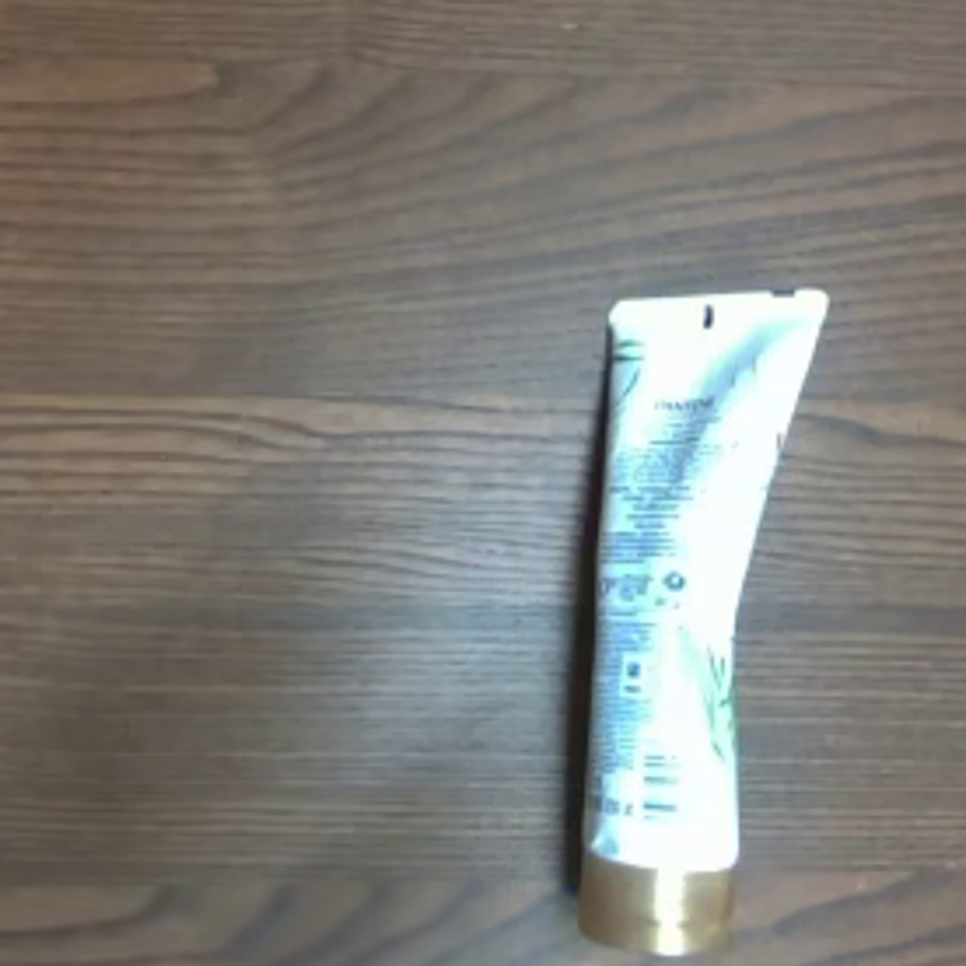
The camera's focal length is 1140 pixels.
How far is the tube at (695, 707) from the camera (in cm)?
36.0
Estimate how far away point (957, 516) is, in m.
0.407
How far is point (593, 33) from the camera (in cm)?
41.8
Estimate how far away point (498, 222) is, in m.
0.406
